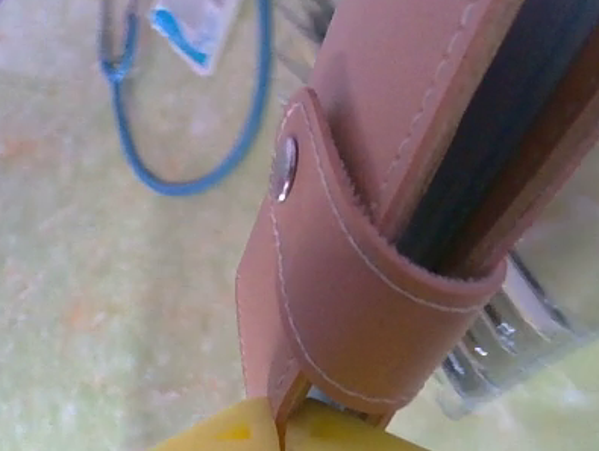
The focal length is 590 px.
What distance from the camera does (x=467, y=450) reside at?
0.323 meters

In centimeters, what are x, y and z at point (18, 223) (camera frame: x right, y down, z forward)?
(-32.6, -0.2, 66.9)

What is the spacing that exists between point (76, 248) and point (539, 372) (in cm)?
44.8

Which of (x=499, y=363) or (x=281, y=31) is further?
(x=281, y=31)

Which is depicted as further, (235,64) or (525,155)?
(235,64)

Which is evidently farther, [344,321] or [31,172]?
[31,172]

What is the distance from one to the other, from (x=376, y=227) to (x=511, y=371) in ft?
0.870

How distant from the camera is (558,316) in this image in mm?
295

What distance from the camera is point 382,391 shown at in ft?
0.255

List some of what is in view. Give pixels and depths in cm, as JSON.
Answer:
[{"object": "supple card holder", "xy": [448, 105], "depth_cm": 6.3}]

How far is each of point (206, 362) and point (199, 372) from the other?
0.041ft

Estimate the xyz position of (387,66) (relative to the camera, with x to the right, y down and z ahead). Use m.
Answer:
(0.012, -0.021, 0.078)

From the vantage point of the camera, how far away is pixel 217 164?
0.454m

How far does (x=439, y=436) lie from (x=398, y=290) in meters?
0.294

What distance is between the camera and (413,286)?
67 mm

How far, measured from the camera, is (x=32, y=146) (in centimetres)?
65.3

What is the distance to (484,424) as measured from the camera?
31.7 cm

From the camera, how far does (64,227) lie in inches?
23.70
